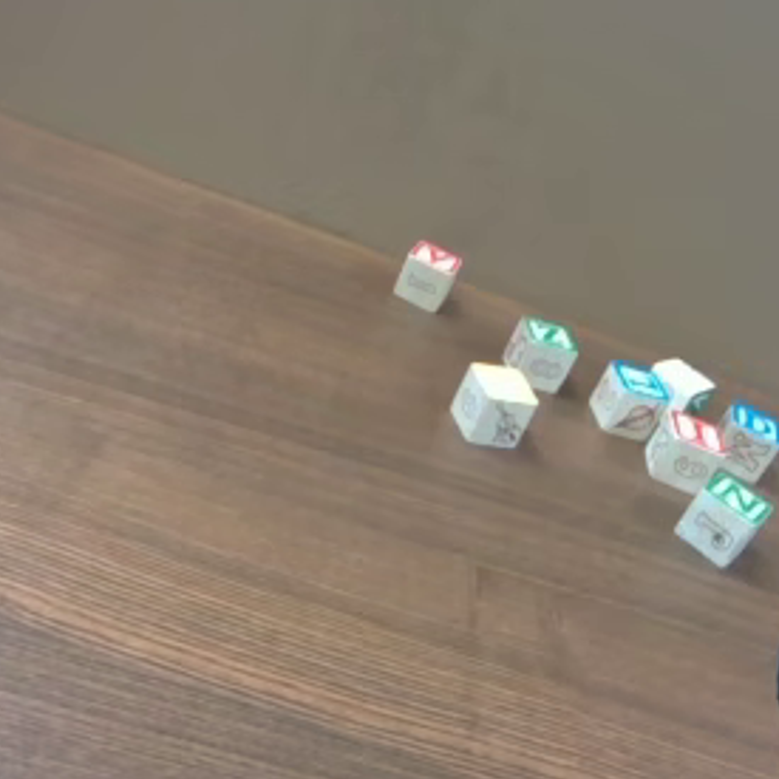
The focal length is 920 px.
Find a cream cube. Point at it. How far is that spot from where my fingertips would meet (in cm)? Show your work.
Where the fingertips would meet: at (357, 653), depth: about 9.5 cm
Cream cube: at (686, 454), depth: about 48.7 cm
Ahead = object depth - fingertip depth = 48.7 - 9.5 = 39.2 cm
Right of the fingertips: about 17.1 cm
Down from the fingertips: about 3.3 cm
Distance = sqrt(ahead^2 + right^2 + down^2) = sqrt(39.2^2 + 17.1^2 + 3.3^2) = 42.9 cm
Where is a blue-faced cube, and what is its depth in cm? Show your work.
Location: (630, 397)
Edge pixels: (598, 384), (659, 419)
Apparent size = sqrt((659 - 598)^2 + (419 - 384)^2) = 70 px
Real size: about 3.9 cm
Distance = focal length * real size / apparent size = 920 * 3.9 / 70 = 51.3 cm
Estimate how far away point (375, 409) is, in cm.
46.0
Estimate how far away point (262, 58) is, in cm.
58.0
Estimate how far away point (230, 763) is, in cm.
27.1
